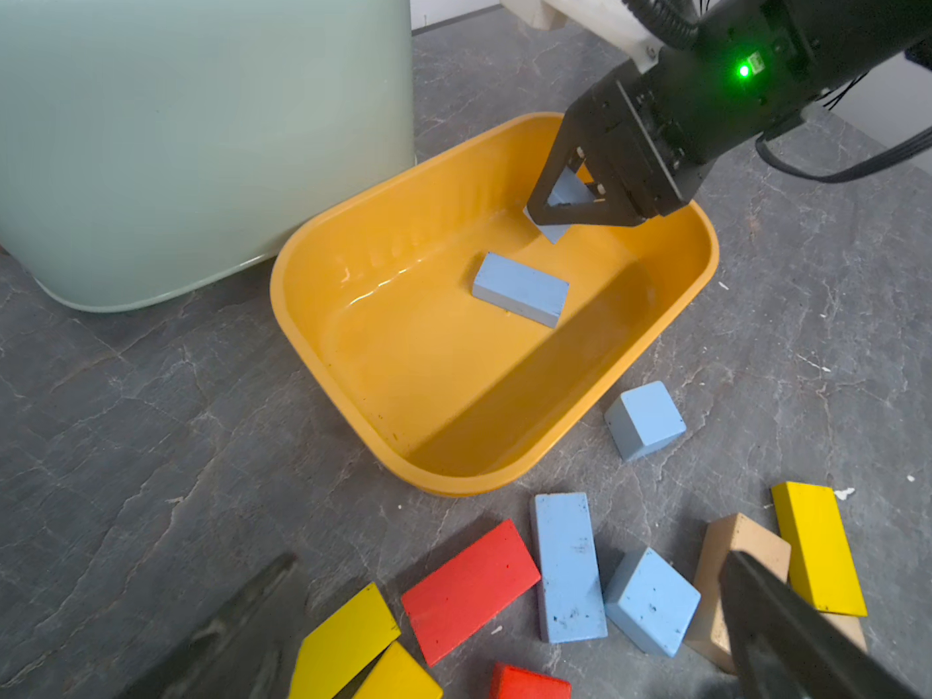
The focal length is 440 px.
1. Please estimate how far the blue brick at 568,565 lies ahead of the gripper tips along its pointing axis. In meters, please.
Approximately 0.078 m.
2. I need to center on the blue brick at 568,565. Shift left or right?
Right.
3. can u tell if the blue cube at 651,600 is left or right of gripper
Right.
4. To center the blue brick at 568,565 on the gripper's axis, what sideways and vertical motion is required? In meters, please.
Right 0.027 m / down 0.114 m.
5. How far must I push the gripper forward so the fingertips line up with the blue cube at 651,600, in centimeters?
Approximately 6.1 cm.
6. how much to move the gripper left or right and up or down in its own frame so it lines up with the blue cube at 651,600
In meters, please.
Right 0.063 m / down 0.113 m.
